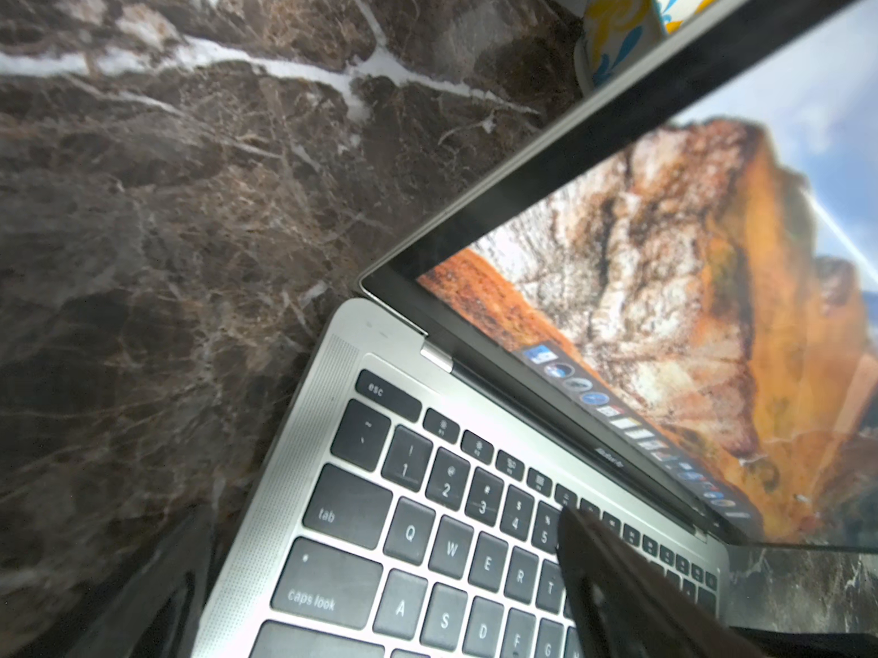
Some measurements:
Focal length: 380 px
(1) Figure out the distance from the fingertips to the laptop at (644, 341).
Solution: 9.1 centimeters
